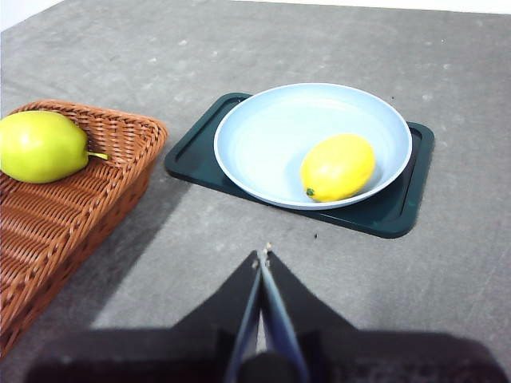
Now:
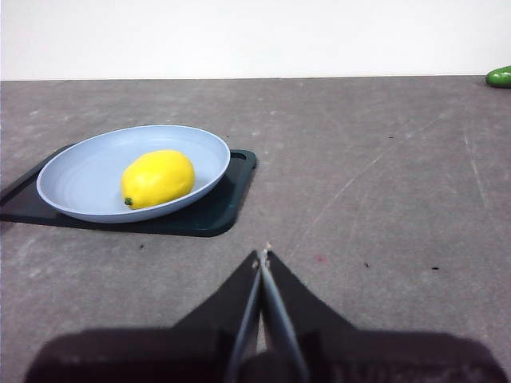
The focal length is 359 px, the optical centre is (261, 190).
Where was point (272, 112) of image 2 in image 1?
[446, 66]
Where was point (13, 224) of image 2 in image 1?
[190, 185]
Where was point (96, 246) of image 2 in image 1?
[271, 226]
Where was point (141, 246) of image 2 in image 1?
[315, 236]
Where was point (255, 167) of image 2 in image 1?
[432, 149]
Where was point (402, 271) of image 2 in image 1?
out of view
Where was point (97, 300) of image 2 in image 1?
hidden
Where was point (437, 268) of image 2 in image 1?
out of view
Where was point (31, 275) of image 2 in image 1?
[217, 249]
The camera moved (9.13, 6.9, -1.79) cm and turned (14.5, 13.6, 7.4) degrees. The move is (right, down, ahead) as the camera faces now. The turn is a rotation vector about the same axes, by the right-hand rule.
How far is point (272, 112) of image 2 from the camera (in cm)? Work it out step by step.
Match in image 1: (446, 66)
Lens distortion: small
Corrected for the turn = (446, 66) rotated by (-14.5, -13.6, -7.4) degrees = (332, 153)
Disparity in x = 332 − 272 = 60 px
Pixels from centre = 332 − 261 = 71 px
Depth = (focal length × move right − pixels from centre × move ahead) / disparity = (359 × 9.13 − 71 × (-1.79)) / 60 = (3277.67 − (-127.09)) / 60 = 3404.76 / 60 = 56.7 cm
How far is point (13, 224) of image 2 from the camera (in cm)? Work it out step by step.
Match in image 1: (190, 185)
Lens distortion: small
Corrected for the turn = (190, 185) rotated by (-14.5, -13.6, -7.4) degrees = (97, 298)
Disparity in x = 97 − 13 = 84 px
Pixels from centre = 97 − 261 = -164 px
Depth = (focal length × move right − pixels from centre × move ahead) / disparity = (359 × 9.13 − (-164) × (-1.79)) / 84 = (3277.67 − 293.56) / 84 = 2984.11 / 84 = 35.5 cm
